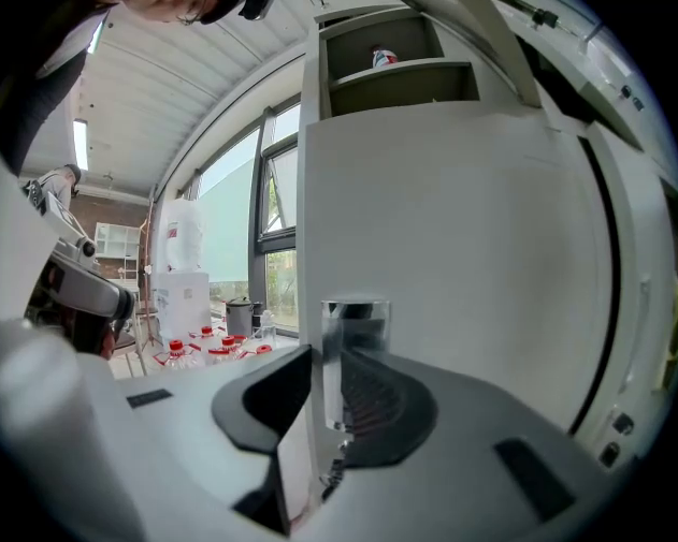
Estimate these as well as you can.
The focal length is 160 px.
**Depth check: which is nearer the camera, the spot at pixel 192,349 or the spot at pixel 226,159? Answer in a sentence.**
The spot at pixel 192,349 sits closer.

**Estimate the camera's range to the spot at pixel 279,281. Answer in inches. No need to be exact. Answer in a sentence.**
The camera is 49 inches from the spot at pixel 279,281.

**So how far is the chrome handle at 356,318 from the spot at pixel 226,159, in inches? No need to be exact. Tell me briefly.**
Estimated: 102 inches.

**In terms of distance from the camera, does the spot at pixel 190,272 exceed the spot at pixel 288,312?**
no

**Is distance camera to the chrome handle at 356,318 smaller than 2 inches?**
no

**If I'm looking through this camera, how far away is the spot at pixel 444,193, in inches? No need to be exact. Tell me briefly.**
Approximately 4 inches.

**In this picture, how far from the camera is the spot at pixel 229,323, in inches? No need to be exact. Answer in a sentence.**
That's 36 inches.

